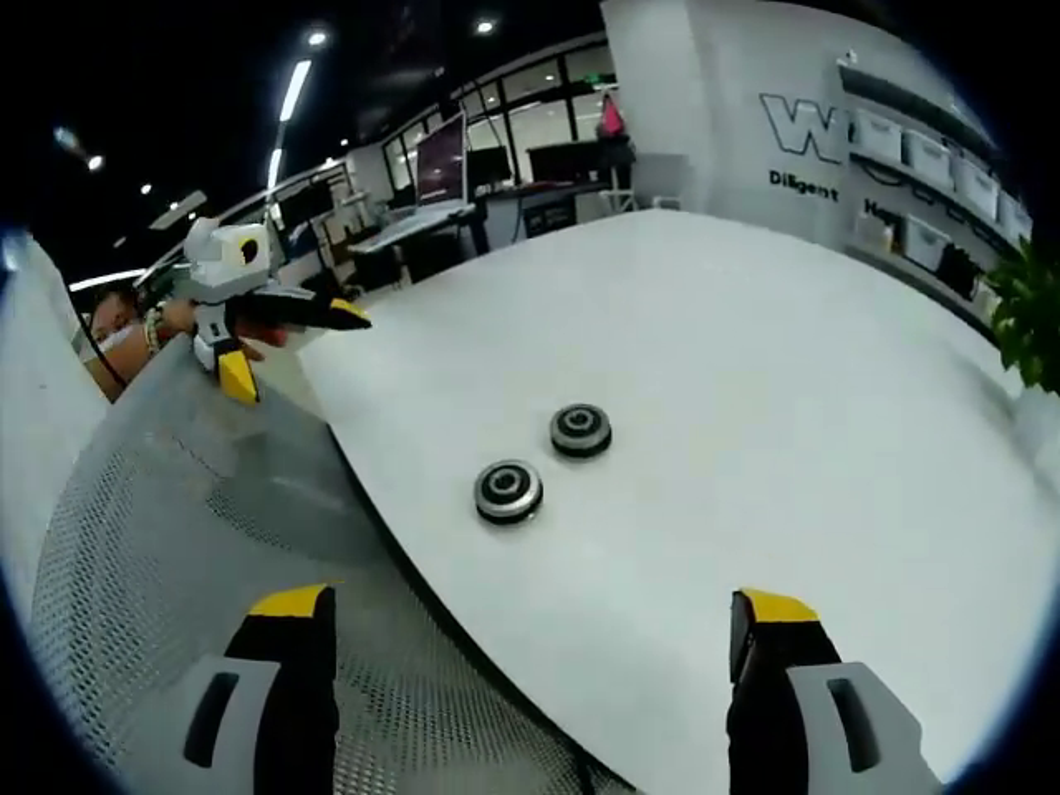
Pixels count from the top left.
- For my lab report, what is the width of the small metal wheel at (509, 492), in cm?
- Looks like 4.2 cm.
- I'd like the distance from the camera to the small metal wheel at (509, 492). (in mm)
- The camera is 206 mm from the small metal wheel at (509, 492).
